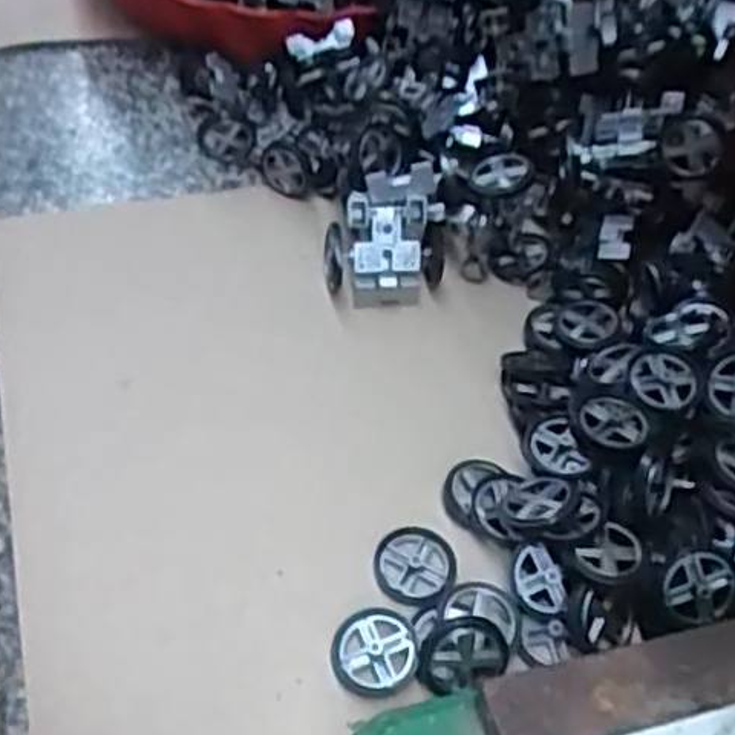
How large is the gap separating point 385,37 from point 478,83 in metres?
0.051

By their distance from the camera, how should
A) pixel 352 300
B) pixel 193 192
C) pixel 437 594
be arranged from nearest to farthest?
pixel 437 594 < pixel 352 300 < pixel 193 192

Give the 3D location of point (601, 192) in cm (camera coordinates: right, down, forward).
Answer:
(9.9, -7.5, 41.8)

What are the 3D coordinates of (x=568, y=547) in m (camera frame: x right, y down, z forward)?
(0.065, 0.058, 0.318)

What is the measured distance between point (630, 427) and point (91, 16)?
1.336 feet

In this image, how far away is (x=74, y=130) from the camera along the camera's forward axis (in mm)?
470

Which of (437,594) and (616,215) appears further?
(616,215)

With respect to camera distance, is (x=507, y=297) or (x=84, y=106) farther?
(x=84, y=106)

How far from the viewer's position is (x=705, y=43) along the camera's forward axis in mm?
421

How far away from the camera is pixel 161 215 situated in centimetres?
46.7

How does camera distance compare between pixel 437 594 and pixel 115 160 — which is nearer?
pixel 437 594

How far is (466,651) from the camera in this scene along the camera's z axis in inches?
11.97

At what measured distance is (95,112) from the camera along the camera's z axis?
48.2 cm

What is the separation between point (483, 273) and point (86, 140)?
0.664 feet

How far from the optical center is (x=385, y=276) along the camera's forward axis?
16.13 inches

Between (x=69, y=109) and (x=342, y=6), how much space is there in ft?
0.471

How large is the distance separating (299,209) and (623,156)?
14.6cm

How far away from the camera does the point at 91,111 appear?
1.585ft

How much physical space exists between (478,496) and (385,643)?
0.065 metres

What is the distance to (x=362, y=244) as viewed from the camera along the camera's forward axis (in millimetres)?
405

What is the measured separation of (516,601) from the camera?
324mm

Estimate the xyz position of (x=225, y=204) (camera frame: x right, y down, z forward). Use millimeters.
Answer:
(-66, -76, 453)

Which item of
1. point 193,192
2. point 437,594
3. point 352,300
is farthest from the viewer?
point 193,192
